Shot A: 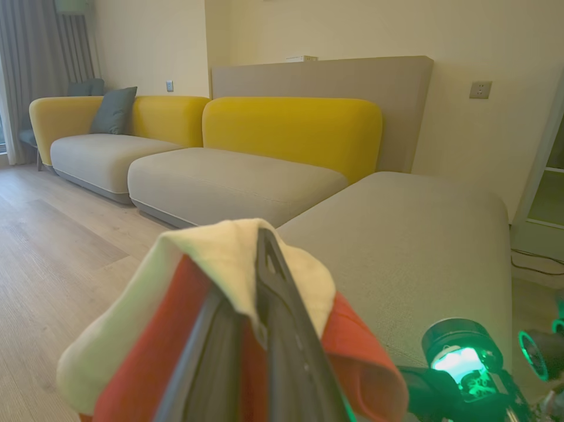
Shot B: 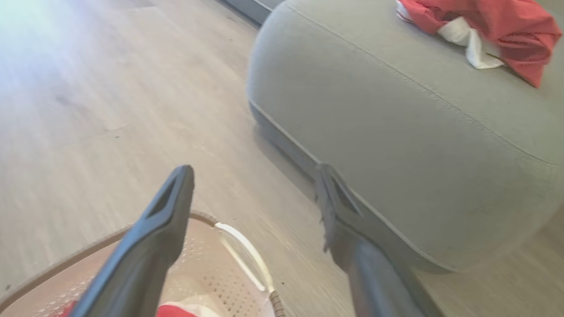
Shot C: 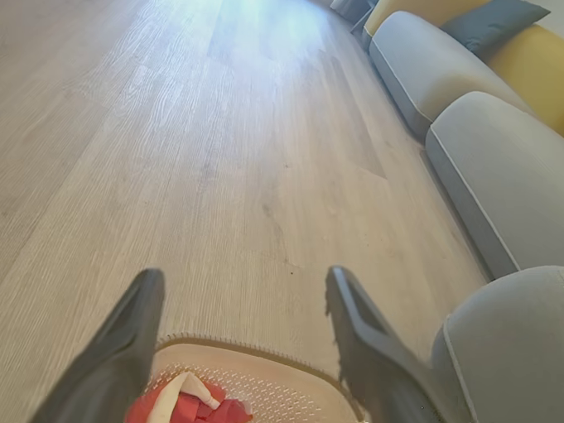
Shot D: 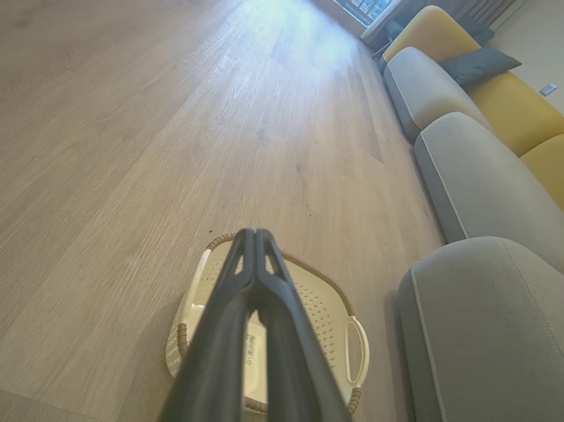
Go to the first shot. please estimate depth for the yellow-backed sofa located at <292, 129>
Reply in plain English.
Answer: The distance from the camera to the yellow-backed sofa located at <292, 129> is 1.58 meters.
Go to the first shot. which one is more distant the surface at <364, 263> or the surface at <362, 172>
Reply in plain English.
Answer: Of the surface at <364, 263> and the surface at <362, 172>, the more distant from the viewpoint is the surface at <362, 172>.
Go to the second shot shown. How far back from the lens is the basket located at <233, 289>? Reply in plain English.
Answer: The picture puts the basket located at <233, 289> at a depth of 0.46 meters.
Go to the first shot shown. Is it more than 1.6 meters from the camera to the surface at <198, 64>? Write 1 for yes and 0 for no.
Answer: 1
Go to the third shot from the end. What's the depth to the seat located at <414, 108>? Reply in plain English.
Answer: The depth of the seat located at <414, 108> is 0.45 meters.
